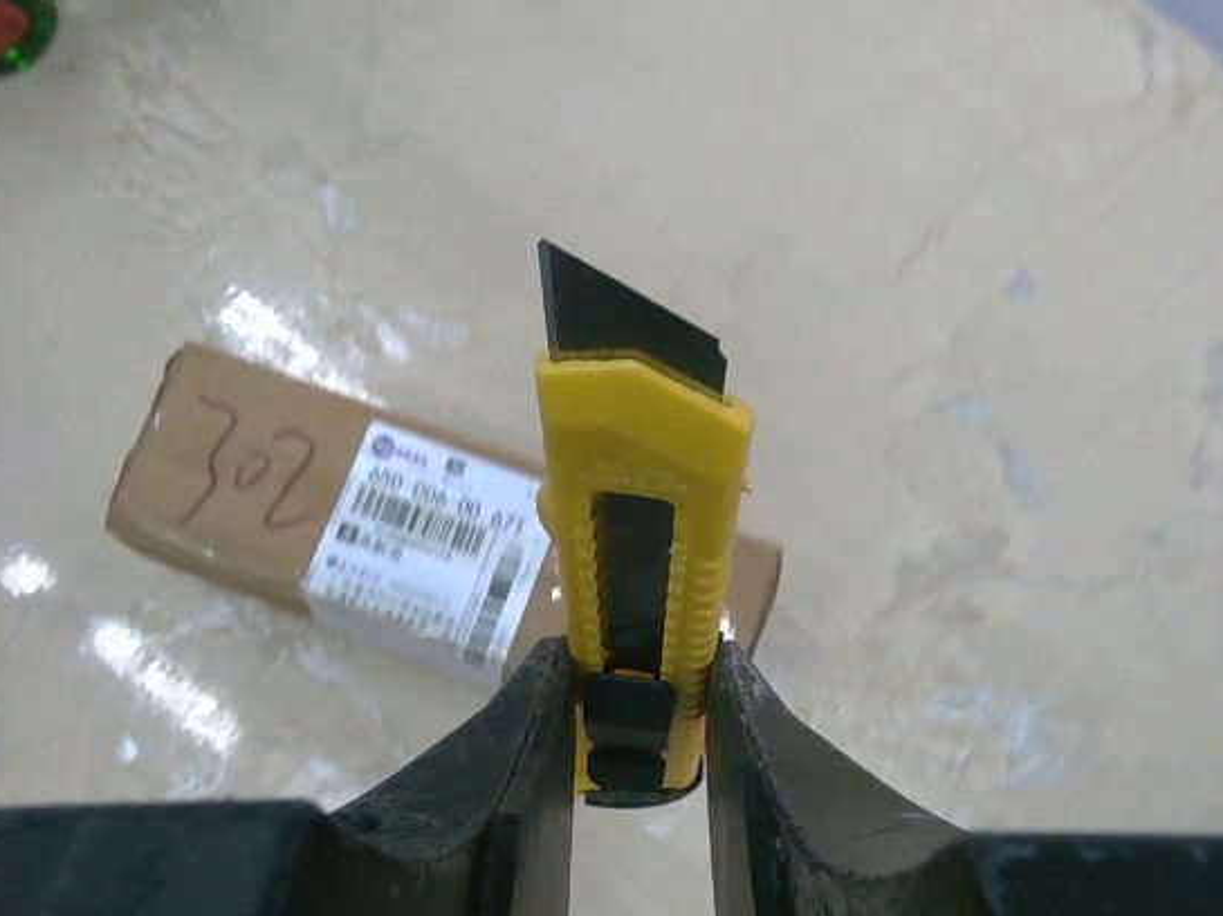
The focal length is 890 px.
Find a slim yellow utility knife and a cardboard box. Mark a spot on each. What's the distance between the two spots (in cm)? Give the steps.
Slim yellow utility knife: pixel (645, 436), depth ≈ 9.2 cm
Cardboard box: pixel (252, 459), depth ≈ 31.0 cm
Gap across the image ≈ 14.2 cm
Depth gap = 31.0 - 9.2 = 21.8 cm
Total distance = √(gap across the image² + depth gap²) = √(14.2² + 21.8²) = 26.0 cm
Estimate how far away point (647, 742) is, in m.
0.144
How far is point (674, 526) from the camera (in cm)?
10.4
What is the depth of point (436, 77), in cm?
41.6
